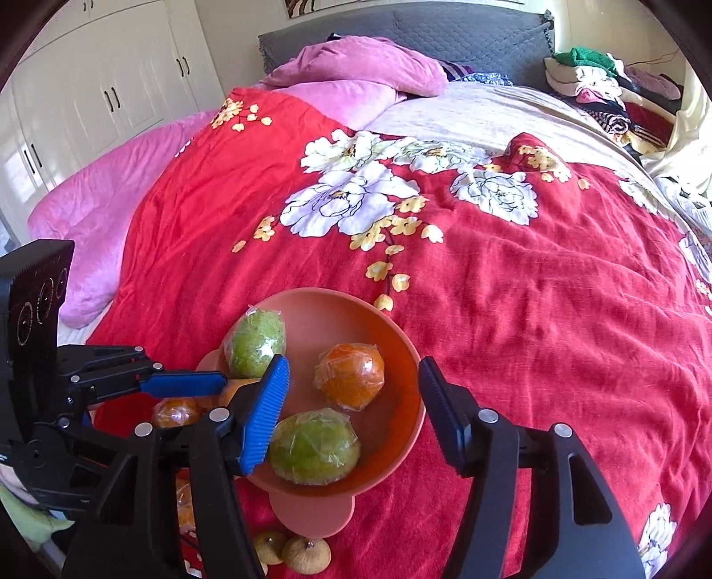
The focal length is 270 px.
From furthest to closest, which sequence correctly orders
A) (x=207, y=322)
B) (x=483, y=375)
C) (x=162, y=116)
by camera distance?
(x=162, y=116) > (x=207, y=322) > (x=483, y=375)

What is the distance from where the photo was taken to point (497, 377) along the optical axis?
0.474ft

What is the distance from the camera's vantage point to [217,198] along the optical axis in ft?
1.098

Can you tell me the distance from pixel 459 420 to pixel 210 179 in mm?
396

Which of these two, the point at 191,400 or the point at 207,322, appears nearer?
the point at 191,400

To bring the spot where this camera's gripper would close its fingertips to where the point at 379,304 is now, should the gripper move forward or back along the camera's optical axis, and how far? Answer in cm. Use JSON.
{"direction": "forward", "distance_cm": 6.6}

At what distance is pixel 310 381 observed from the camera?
0.557 ft

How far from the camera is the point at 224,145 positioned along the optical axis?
12.67 inches

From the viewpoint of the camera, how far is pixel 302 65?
59.5 centimetres

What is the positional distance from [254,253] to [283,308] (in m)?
0.088

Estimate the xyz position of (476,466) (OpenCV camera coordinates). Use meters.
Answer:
(0.036, 0.049, 0.061)

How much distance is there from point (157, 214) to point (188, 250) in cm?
8.0

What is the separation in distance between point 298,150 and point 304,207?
0.501 feet

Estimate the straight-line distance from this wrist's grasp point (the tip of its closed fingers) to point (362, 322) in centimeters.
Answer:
5.0

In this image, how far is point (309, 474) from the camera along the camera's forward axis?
0.362 feet

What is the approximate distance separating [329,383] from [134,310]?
0.279 metres

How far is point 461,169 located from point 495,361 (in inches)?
9.38

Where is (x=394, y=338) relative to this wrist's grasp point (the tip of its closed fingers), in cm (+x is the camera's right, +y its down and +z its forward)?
(2.4, -1.1, 2.9)

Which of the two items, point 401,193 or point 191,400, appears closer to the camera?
point 191,400

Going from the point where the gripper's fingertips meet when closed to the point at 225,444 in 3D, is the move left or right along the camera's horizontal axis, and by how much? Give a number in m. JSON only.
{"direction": "left", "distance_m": 0.039}

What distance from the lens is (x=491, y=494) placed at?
0.143 ft

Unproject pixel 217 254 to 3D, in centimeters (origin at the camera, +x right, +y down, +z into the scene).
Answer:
(-14.9, -4.4, 27.5)

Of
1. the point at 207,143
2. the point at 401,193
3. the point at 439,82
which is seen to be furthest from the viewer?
the point at 439,82

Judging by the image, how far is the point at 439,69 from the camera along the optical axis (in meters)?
0.655

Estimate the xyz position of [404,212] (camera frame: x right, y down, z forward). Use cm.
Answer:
(5.1, -7.8, 25.1)

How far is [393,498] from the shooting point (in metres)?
0.110

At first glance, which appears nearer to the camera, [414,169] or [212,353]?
[212,353]
